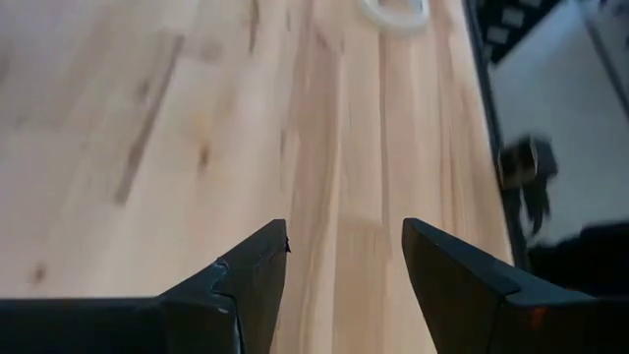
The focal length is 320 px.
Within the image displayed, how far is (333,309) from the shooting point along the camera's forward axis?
0.860 ft

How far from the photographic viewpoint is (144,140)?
0.284m

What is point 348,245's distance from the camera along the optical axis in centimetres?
28.8

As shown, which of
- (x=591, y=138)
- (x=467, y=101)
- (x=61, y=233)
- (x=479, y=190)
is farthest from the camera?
(x=591, y=138)

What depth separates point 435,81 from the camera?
0.405 meters

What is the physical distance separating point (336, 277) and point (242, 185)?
116 millimetres

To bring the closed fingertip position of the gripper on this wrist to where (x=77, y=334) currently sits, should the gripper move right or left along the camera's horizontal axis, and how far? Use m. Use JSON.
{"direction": "left", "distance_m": 0.038}

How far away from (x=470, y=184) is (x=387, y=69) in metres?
0.169

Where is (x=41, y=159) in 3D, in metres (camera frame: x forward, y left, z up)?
(0.256, 0.224, 0.017)

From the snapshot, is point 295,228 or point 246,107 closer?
point 295,228

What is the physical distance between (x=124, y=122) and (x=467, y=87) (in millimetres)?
398

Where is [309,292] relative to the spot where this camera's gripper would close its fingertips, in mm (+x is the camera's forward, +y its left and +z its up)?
(154, 17, -74)

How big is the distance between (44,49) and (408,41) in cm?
40.4

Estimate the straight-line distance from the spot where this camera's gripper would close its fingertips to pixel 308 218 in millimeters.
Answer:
182

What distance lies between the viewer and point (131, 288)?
0.769 feet

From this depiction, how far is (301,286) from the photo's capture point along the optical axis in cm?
26.3

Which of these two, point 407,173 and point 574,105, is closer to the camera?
point 407,173

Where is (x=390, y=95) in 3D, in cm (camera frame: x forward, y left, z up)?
(37.5, -8.7, 10.0)

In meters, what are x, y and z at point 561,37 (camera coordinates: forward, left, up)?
(2.073, -1.609, 0.937)

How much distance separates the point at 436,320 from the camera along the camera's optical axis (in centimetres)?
8.2

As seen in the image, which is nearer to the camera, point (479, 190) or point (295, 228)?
point (295, 228)

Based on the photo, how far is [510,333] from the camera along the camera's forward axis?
0.181ft

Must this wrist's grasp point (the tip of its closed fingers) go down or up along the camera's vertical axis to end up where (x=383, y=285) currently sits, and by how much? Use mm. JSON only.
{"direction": "down", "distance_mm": 74}

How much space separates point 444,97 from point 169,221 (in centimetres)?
34.0

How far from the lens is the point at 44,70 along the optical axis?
0.288m

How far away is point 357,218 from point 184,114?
0.192 meters

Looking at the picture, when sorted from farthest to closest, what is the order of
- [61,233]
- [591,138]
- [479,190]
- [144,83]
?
[591,138] > [479,190] > [144,83] > [61,233]
